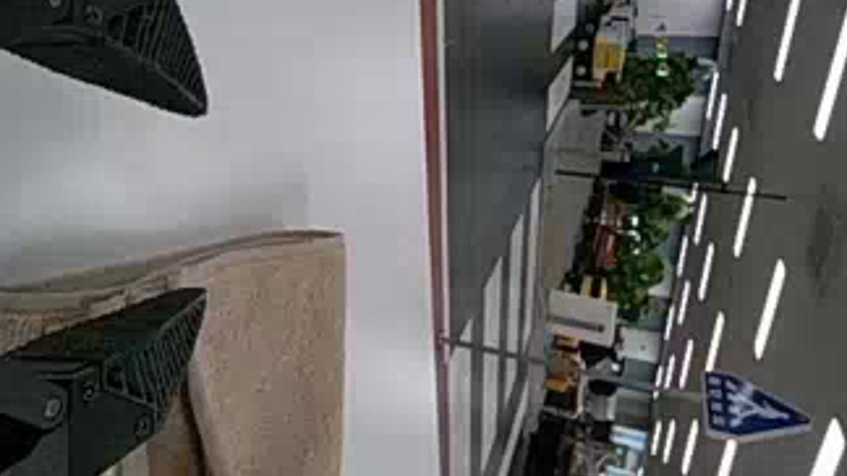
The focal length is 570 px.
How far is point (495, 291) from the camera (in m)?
5.059
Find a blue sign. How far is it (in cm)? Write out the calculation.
Position in the image: (748, 417)
Endpoints: (707, 406), (790, 406)
Size in pixels = 790 - 707 = 83 px
Real size ≈ 44.2 cm
Depth = focal length · real size / size in pixels = 570 · 44.2 / 83 = 303.5 cm
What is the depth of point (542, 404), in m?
8.804
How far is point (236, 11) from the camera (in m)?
0.318
